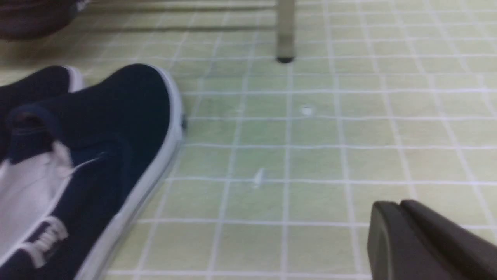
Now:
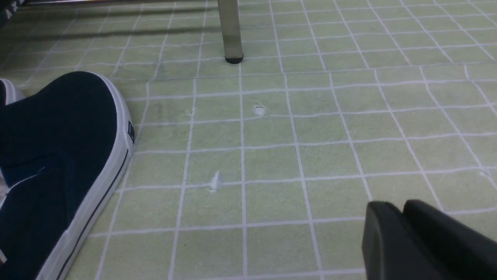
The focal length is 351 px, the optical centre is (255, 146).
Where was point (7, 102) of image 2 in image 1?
[74, 89]
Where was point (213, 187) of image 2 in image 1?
[257, 183]
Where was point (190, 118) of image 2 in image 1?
[239, 114]
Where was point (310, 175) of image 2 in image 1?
[355, 178]
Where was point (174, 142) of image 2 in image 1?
[222, 136]
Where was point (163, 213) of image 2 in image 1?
[208, 203]
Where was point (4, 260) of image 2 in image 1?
[65, 236]
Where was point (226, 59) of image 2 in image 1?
[278, 58]
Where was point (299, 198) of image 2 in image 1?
[342, 201]
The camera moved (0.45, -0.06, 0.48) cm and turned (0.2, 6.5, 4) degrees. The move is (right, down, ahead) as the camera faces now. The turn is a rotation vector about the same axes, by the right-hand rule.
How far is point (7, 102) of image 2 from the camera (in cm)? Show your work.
Same point in image 1: (74, 89)
Lens distortion: small
With the camera's turn undone = (74, 89) rotated by (-0.2, -6.5, -4) degrees = (16, 101)
Parallax in x = 16 - 7 = 9 px, too small to triangulate
Estimated depth ≈ 31.3 cm
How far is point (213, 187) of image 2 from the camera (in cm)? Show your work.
Same point in image 1: (257, 183)
Lens distortion: small
With the camera's turn undone = (257, 183) rotated by (-0.2, -6.5, -4) degrees = (220, 186)
Parallax in x = 220 - 213 = 7 px, too small to triangulate
Estimated depth ≈ 27.9 cm
